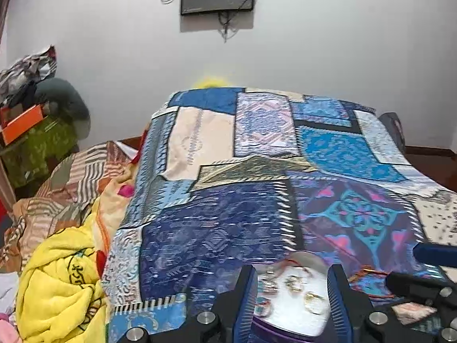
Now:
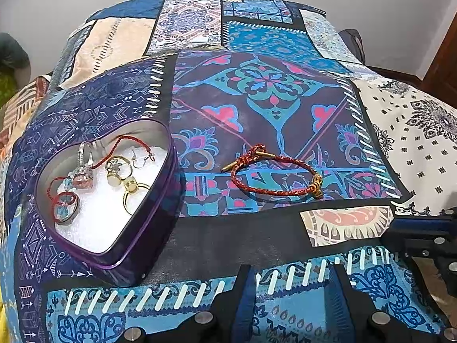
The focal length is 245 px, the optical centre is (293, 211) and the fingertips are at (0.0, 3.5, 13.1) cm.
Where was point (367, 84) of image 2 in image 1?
[422, 201]
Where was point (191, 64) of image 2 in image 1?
[307, 194]
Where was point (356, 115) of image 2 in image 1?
[418, 234]
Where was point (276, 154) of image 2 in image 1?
[375, 270]
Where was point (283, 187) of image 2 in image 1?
[382, 291]
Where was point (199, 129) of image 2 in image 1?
[326, 252]
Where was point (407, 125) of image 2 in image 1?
[451, 232]
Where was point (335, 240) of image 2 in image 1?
[412, 320]
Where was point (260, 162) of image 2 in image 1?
[368, 276]
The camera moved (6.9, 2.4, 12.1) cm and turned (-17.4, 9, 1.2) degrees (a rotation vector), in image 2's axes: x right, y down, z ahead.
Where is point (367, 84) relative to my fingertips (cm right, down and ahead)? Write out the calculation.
Match in image 1: (422, 201)
Lens distortion: too large to triangulate
Estimated depth ≈ 26.6 cm
Right of the camera ≈ 9.2 cm
Down from the camera ≈ -15.8 cm
Offset = (right, down, depth) − fingertips = (9.2, -15.8, 26.6) − (0.0, 3.5, 13.1) = (9.2, -19.3, 13.5) cm
Would closing now pinch that exact spot? no
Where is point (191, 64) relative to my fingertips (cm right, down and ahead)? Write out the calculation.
Match in image 1: (307, 194)
Lens distortion: too large to triangulate
Estimated depth ≈ 20.1 cm
Right of the camera ≈ -10.5 cm
Down from the camera ≈ -15.0 cm
Offset = (right, down, depth) − fingertips = (-10.5, -15.0, 20.1) − (0.0, 3.5, 13.1) = (-10.5, -18.5, 7.0) cm
Would closing now pinch that exact spot? no
